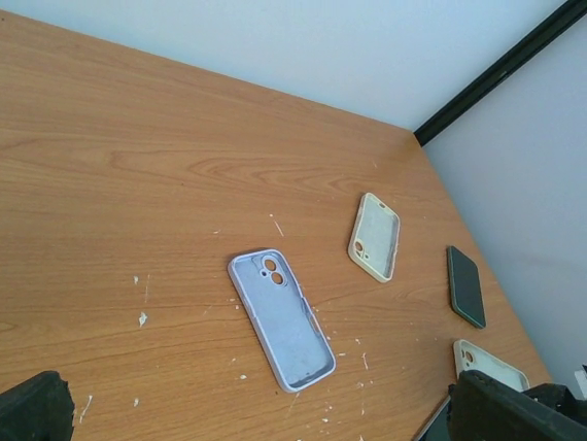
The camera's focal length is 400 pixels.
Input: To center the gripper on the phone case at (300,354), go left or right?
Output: right
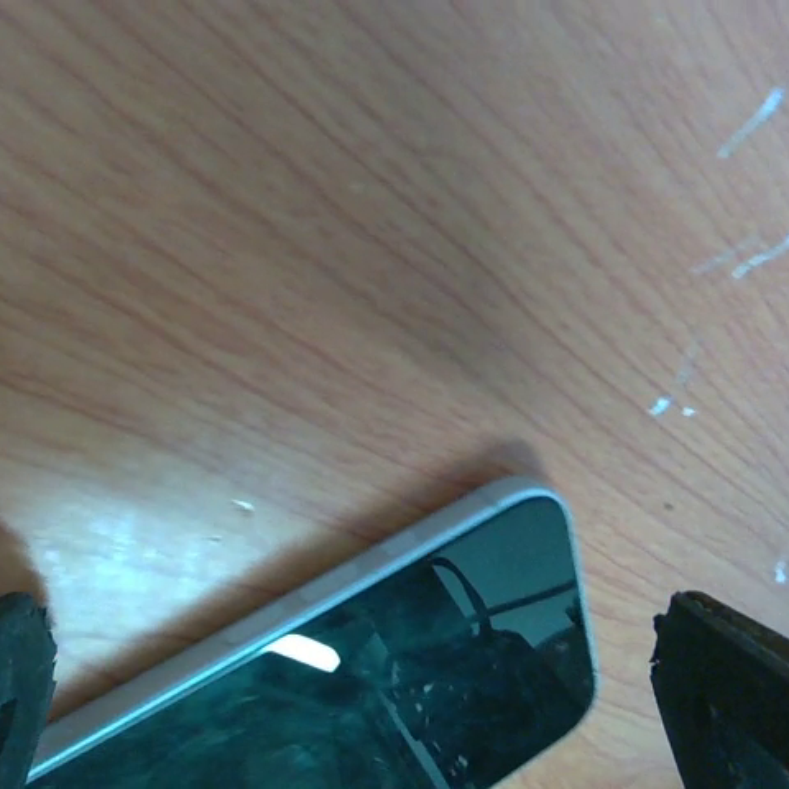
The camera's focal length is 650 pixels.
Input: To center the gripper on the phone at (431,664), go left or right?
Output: right
